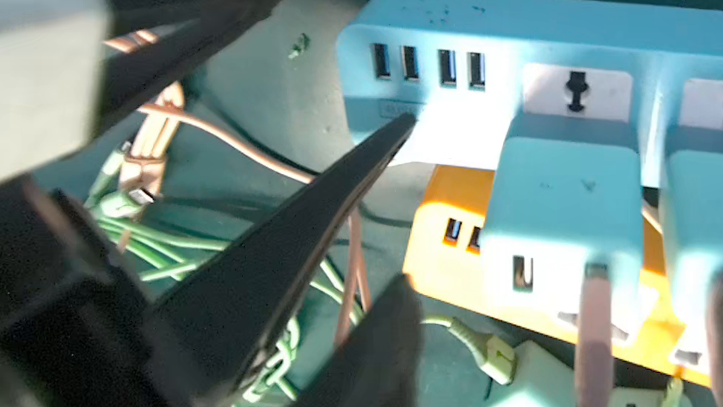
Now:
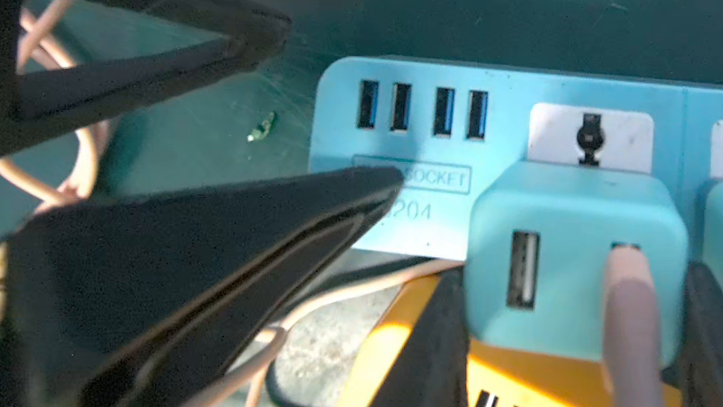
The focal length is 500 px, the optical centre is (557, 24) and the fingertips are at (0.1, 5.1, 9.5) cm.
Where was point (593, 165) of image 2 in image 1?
[579, 111]
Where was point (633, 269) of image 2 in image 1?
[598, 296]
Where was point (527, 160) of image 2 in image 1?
[523, 117]
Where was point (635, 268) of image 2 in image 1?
[599, 294]
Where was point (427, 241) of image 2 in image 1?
[448, 155]
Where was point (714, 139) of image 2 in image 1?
[685, 92]
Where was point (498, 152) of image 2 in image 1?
[499, 100]
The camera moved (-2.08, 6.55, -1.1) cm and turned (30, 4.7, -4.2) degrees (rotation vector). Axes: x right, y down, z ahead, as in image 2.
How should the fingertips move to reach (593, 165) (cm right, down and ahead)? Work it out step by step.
Match in image 1: (579, 111)
Lens distortion: small
Without the rotation = (579, 111) rotated by (-30, -4.7, 4.2) degrees = (517, 442)
Disparity in y = 442 - 165 = 277 px
Pixels from centre = 442 - 24 = 418 px
Depth = (focal length * move down - pixels from centre * move ahead) / disparity = (500 * 6.55 - 418 * (-1.1)) / 277 = (3275 - (-459.8)) / 277 = 3734.8 / 277 = 13.5 cm
Right of the camera: about 1.0 cm
Down from the camera: about 3.5 cm
From the fingertips = (right, down, depth) - fingertips = (1.0, 3.5, 13.5) - (0.1, 5.1, 9.5) = (0.9, -1.6, 4.0) cm
Between the fingers? no
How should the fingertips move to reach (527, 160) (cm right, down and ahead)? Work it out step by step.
Match in image 1: (523, 117)
Lens distortion: small
Without the rotation = (523, 117) rotated by (-30, -4.7, 4.2) degrees = (444, 449)
Disparity in y = 449 - 160 = 289 px
Pixels from centre = 449 - 24 = 425 px
Depth = (focal length * move down - pixels from centre * move ahead) / disparity = (500 * 6.55 - 425 * (-1.1)) / 289 = (3275 - (-467.5)) / 289 = 3742.5 / 289 = 12.9 cm
Right of the camera: about -0.8 cm
Down from the camera: about 3.3 cm
From the fingertips = (right, down, depth) - fingertips = (-0.8, 3.3, 12.9) - (0.1, 5.1, 9.5) = (-0.9, -1.8, 3.4) cm
Between the fingers? no
